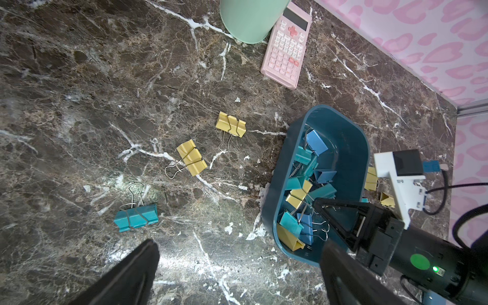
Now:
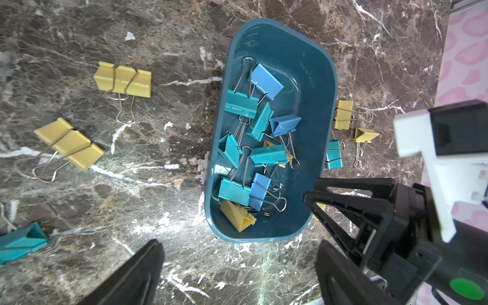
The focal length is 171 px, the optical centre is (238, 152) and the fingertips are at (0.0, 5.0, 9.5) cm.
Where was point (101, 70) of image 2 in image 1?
[220, 116]
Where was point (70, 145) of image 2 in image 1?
[193, 157]
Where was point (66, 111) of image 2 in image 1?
[193, 136]
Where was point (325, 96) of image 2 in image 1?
[359, 160]
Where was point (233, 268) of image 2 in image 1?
[269, 292]
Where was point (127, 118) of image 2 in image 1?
[224, 147]
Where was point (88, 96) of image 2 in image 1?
[207, 129]
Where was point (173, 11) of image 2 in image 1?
[264, 89]
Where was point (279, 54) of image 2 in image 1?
[327, 126]
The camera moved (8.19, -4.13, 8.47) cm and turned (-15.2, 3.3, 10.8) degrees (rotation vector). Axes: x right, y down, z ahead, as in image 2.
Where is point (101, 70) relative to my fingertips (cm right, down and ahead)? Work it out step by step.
Match in image 1: (220, 116)
Lens distortion: small
Without the rotation = (220, 116) rotated by (15.2, -3.3, -10.8) degrees = (196, 70)
Parallax in x = 196 − 101 = 95 px
Pixels from centre = 196 − 238 = -42 px
Depth = (focal length × move right − pixels from centre × move ahead) ÷ parallax = (171 × 8.19 − (-42) × 8.47) ÷ 95 = (1400.49 − (-355.74)) ÷ 95 = 1756.23 ÷ 95 = 18.5 cm
Right of the camera ≈ -14.9 cm
Down from the camera ≈ -8.3 cm
From the fingertips = (right, down, depth) − fingertips = (-14.9, -8.3, 18.5) − (0.0, 5.0, 9.5) = (-14.9, -13.3, 9.0) cm
Between the fingers? no
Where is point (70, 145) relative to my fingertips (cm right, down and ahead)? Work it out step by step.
Match in image 1: (193, 157)
Lens distortion: small
Without the rotation = (193, 157) rotated by (15.2, -3.3, -10.8) degrees = (179, 121)
Parallax in x = 179 − 70 = 109 px
Pixels from centre = 179 − 238 = -59 px
Depth = (focal length × move right − pixels from centre × move ahead) ÷ parallax = (171 × 8.19 − (-59) × 8.47) ÷ 109 = (1400.49 − (-499.73)) ÷ 109 = 1900.22 ÷ 109 = 17.4 cm
Right of the camera = (x − centre x) × depth ÷ focal length = (70 − 238) × 17.4 ÷ 171 = -17.1 cm
Down from the camera = (y − centre y) × depth ÷ focal length = (145 − 152) × 17.4 ÷ 171 = -0.7 cm
From the fingertips = (right, down, depth) − fingertips = (-17.1, -0.7, 17.4) − (0.0, 5.0, 9.5) = (-17.1, -5.7, 7.9) cm
Between the fingers? no
